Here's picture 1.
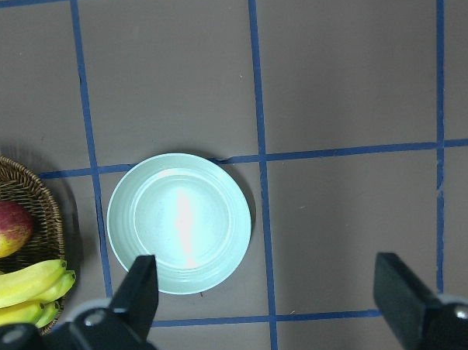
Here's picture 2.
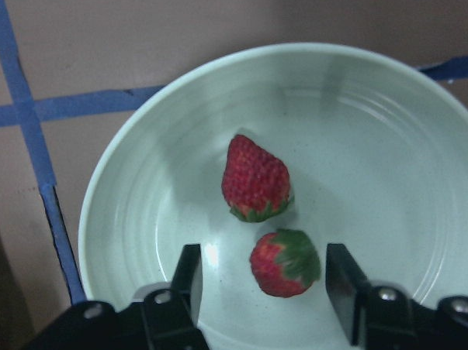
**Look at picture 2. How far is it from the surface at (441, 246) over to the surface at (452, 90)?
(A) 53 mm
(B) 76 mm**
B

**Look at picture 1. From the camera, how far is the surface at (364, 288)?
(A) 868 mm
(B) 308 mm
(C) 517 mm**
C

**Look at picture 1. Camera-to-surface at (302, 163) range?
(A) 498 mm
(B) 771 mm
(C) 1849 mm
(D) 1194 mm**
A

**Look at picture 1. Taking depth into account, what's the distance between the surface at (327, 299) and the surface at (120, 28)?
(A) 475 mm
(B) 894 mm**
A

